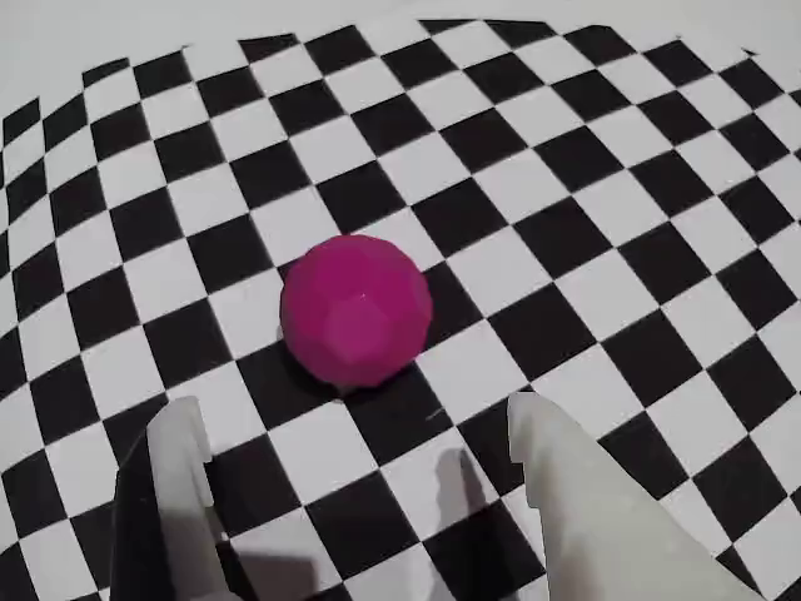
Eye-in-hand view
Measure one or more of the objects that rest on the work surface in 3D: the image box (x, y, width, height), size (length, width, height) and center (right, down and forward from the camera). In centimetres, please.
magenta faceted ball: [280, 235, 153, 156]; [3.1, 2.8, 3.1]; [-0.9, 0.5, 15.2] cm

